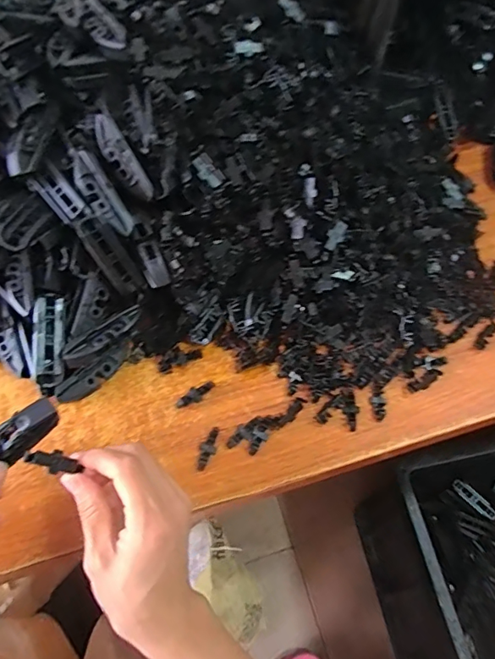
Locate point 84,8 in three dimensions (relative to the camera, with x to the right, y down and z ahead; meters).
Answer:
(-0.133, -0.263, 0.406)

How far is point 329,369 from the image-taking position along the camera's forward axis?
415 mm

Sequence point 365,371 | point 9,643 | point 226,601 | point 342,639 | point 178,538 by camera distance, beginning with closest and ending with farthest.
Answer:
point 178,538 → point 365,371 → point 9,643 → point 226,601 → point 342,639

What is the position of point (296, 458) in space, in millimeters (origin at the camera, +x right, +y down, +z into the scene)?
(40, 104, 388)

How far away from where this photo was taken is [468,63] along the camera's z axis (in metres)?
0.61

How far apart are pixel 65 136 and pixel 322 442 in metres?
0.32

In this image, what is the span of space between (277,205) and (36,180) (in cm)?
19.6

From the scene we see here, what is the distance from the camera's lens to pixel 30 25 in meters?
0.41

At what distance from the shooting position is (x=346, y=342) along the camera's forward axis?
17.06 inches

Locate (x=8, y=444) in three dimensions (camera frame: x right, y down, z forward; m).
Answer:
(-0.145, 0.070, 0.303)

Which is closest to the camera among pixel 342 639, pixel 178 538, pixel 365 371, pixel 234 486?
pixel 178 538

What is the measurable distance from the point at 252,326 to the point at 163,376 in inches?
3.48

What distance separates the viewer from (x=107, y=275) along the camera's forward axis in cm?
39.9

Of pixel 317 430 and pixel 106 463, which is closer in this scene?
pixel 106 463

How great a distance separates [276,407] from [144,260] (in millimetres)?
164

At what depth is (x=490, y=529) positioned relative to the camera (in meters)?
0.70

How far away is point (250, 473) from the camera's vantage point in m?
0.38

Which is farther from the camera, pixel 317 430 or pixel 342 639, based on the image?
pixel 342 639

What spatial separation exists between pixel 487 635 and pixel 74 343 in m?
0.66

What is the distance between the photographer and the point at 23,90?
39.1 cm

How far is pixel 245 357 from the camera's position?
0.43 metres

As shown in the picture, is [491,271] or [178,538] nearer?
[178,538]

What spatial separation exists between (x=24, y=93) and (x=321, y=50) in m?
0.29
